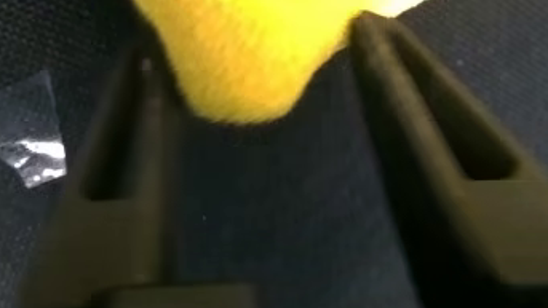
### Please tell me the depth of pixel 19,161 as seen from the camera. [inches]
4.2

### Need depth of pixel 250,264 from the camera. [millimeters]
152

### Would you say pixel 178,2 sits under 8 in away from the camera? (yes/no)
Yes.

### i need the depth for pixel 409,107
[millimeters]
101

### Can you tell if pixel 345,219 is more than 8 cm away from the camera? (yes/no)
Yes.

